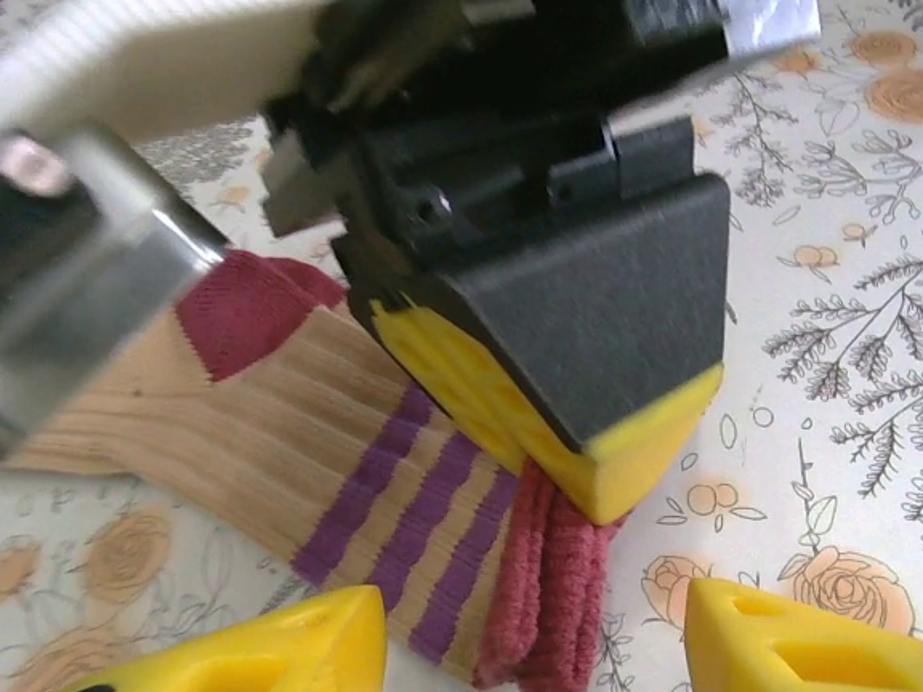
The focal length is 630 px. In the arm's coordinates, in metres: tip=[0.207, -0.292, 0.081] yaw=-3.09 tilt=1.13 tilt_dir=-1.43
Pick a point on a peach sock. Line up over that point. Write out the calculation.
Peach sock: pixel (241, 433)
Spot straight below the gripper: (556, 661)
Error right in the picture ≈ -0.100 m
Error up in the picture ≈ 0.079 m
Picture right, in the arm's axes = (cos(yaw), sin(yaw)) = (cos(-3.09), sin(-3.09)) = (-0.999, -0.052)
Picture up, in the arm's axes = (-sin(yaw), cos(yaw)) = (0.052, -0.999)
Move = error right × picture right + error up × picture up = -0.100 × (-0.999, -0.052) + 0.079 × (0.052, -0.999) = (0.104, -0.074) m
Target = tip + move = (0.207, -0.292) + (0.104, -0.074) = (0.311, -0.366) m
Length of the move = √(0.104² + (-0.074)²) = 0.128 m
Lined up before the move (within 0.02 m)? 0.128 ≥ 0.02, so no
